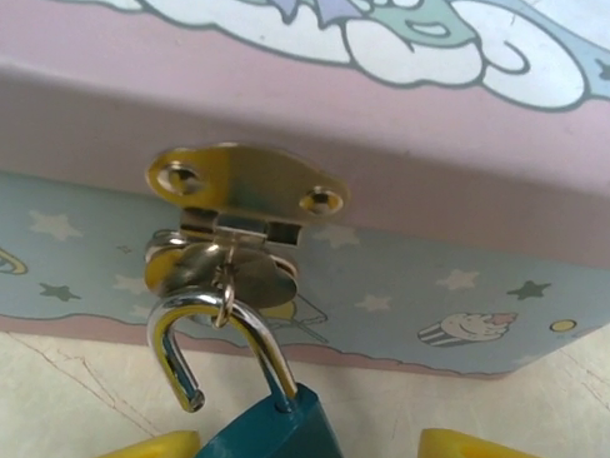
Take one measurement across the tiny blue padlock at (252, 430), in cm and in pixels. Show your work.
Physical size ≈ 2.1 cm
Endpoints: (195, 457), (319, 401)
Apparent size = √((319 - 195)² + (457 - 401)²) = 136 px
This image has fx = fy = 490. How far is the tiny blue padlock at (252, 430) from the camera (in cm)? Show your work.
Distance from the camera = focal length × physical size / apparent size = 490 × 2.1 / 136 = 7.6 cm
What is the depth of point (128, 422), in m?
0.10
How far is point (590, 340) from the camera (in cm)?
14.3
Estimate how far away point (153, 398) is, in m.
0.10
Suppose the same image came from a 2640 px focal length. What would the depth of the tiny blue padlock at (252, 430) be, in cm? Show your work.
Distance from the camera = focal length × physical size / apparent size = 2640 × 2.1 / 136 = 40.8 cm
